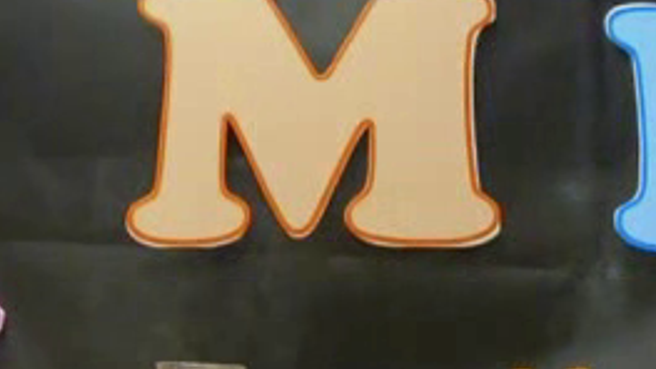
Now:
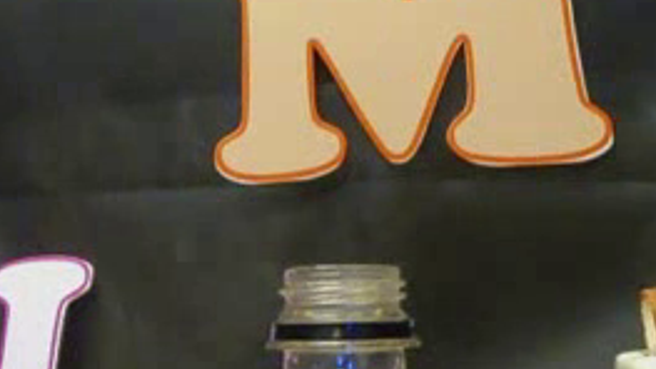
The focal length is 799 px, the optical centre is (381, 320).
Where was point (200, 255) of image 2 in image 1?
[106, 309]
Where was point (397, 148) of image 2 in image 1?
[297, 223]
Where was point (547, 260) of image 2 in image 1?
[429, 337]
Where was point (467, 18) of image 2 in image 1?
[373, 103]
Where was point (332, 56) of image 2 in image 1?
[245, 130]
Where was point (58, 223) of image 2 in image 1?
out of view
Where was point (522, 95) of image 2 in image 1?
[418, 181]
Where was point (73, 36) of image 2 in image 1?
[6, 87]
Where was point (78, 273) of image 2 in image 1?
out of view
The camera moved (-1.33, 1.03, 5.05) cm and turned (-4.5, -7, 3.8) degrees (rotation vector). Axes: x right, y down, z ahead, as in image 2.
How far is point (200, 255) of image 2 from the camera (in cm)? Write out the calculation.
Match in image 1: (106, 309)
Lens distortion: too large to triangulate
Estimated depth ≈ 75.6 cm
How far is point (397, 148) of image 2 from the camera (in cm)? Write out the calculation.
Match in image 1: (297, 223)
Lens distortion: too large to triangulate
Estimated depth ≈ 71.5 cm
